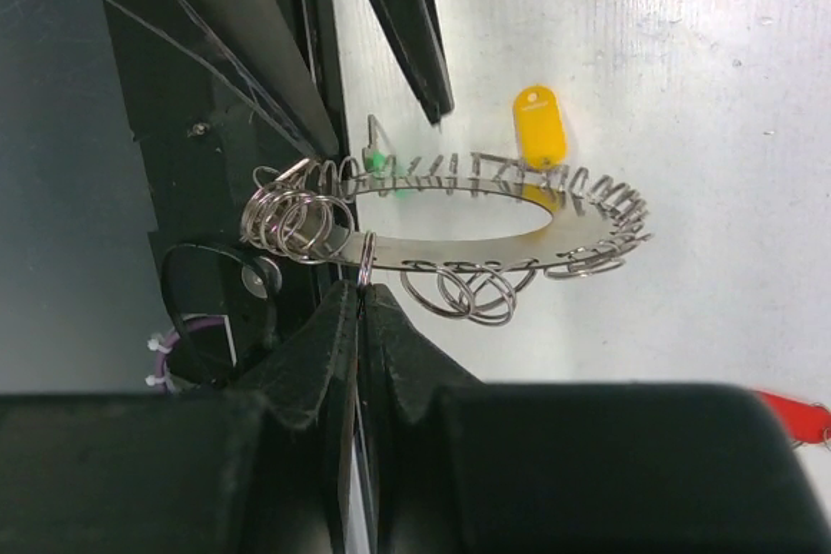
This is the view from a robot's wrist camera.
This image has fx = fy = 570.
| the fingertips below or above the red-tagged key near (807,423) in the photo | Above. |
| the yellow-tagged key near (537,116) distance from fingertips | 19.8 cm. |
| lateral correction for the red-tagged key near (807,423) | Right. |
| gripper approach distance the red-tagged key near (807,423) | 3.1 cm. |
